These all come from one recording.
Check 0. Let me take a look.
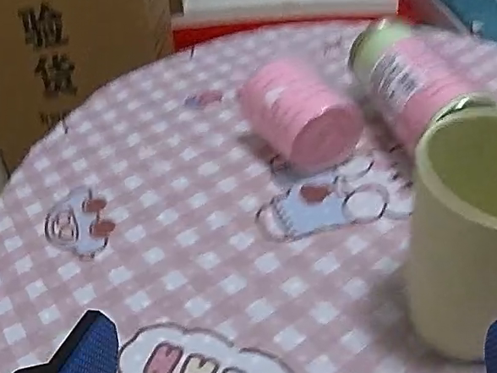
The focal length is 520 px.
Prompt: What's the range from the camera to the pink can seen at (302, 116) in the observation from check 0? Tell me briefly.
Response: Maybe 12.7 inches.

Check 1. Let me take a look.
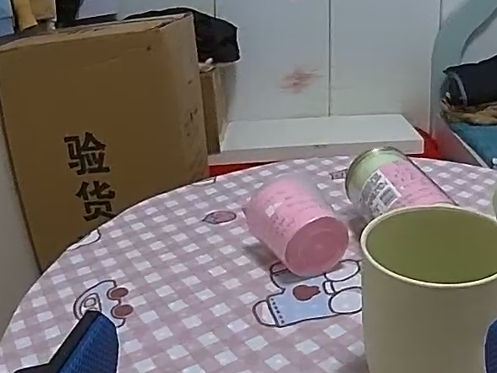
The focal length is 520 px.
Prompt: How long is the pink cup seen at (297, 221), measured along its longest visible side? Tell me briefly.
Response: Best guess, 3.4 inches.

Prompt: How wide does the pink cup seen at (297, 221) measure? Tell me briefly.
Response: Maybe 2.2 inches.

